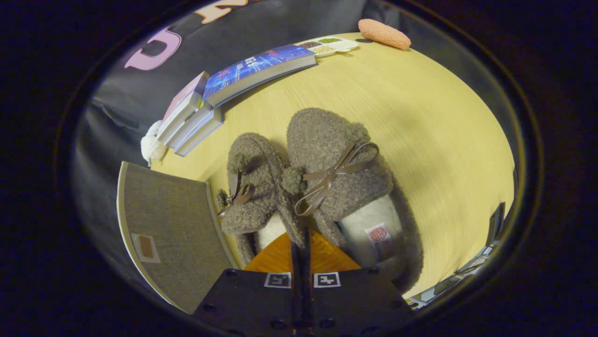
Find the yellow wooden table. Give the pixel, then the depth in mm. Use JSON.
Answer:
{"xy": [420, 140], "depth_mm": 164}

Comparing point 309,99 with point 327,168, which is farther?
point 309,99

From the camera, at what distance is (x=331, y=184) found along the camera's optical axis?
11.3 cm

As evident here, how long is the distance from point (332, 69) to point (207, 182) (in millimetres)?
370

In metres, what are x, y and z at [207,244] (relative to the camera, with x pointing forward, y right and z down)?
(0.179, -0.146, 0.123)

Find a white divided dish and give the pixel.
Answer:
[331, 43]

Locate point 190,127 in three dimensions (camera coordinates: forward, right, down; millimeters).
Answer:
(271, -257, -126)

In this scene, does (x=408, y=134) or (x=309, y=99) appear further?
(x=309, y=99)

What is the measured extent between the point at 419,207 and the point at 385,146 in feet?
0.330

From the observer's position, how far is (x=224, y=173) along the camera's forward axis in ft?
0.827

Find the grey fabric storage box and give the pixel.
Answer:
(173, 224)

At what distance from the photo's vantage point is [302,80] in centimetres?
25.8

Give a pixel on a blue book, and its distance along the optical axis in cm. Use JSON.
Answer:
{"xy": [257, 70], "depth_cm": 24.2}

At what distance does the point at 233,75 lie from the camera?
0.262m

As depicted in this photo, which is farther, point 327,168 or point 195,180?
point 195,180

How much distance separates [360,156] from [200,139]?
358mm

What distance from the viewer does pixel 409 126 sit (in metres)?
0.174

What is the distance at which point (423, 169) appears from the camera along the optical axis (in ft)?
0.507

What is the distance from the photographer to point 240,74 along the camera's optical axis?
253 millimetres

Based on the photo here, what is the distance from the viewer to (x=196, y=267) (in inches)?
5.14

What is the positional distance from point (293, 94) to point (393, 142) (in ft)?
0.655
